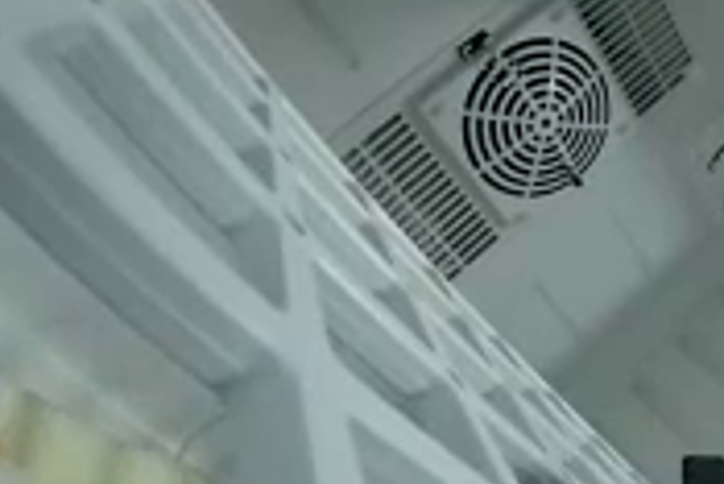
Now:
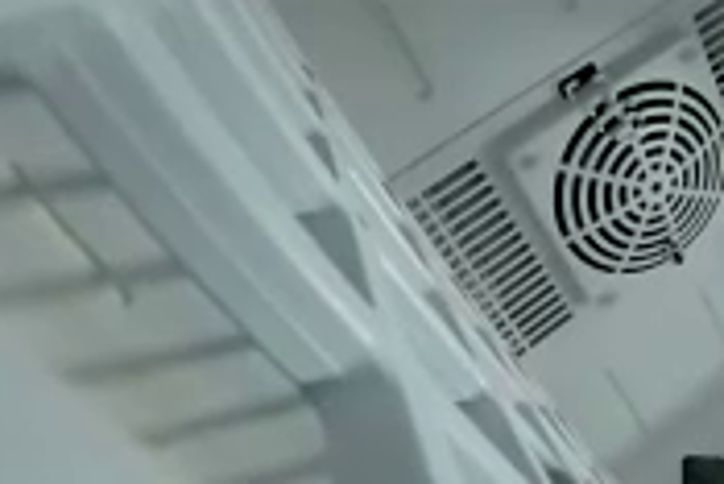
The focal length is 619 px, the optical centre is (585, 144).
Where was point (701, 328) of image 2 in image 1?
[614, 243]
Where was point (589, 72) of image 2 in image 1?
[481, 37]
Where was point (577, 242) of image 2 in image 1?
[487, 172]
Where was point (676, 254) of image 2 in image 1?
[574, 178]
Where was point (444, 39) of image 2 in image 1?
[362, 24]
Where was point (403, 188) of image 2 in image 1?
[344, 142]
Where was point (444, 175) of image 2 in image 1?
[376, 128]
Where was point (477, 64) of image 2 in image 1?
[390, 40]
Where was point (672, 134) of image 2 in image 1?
[553, 79]
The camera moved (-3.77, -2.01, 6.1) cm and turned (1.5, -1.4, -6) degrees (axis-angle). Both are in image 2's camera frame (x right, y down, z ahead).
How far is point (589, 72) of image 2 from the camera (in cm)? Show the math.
Match in image 1: (481, 37)
Lens distortion: small
Corrected for the turn = (481, 37) rotated by (-1.5, 1.4, 6) degrees = (508, 45)
Parallax in x = 508 − 589 = -81 px
Pixels from centre = 508 − 585 = -77 px
Depth = (focal length × move right − pixels from centre × move ahead) ÷ parallax = (619 × (-3.77) − (-77) × 6.1) ÷ (-81) = (-2333.63 − (-469.7)) ÷ (-81) = -1863.93 ÷ (-81) = 23.0 cm
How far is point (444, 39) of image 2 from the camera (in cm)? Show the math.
Match in image 1: (362, 24)
Lens distortion: too large to triangulate
Estimated depth ≈ 19.8 cm
